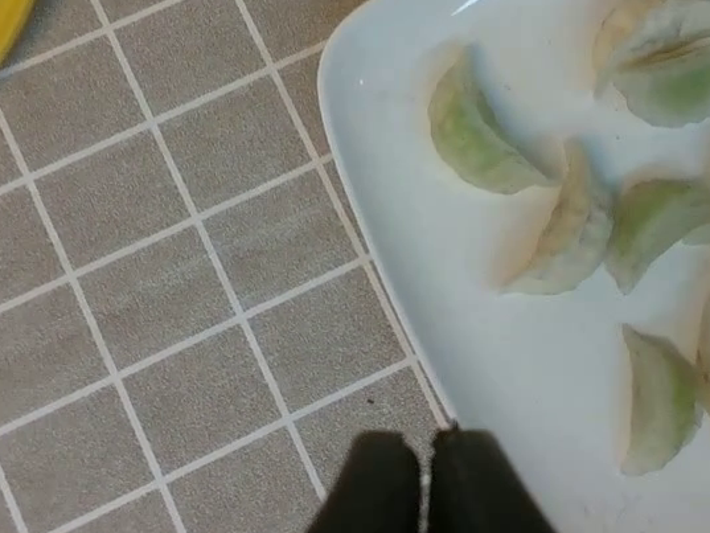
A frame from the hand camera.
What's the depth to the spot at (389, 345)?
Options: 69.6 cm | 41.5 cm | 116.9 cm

41.5 cm

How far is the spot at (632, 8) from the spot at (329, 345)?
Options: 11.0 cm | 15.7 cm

15.7 cm

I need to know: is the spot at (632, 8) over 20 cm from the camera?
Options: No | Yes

Yes

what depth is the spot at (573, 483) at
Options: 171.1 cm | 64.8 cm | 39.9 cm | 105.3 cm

39.9 cm

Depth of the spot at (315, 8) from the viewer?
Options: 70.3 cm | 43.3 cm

43.3 cm

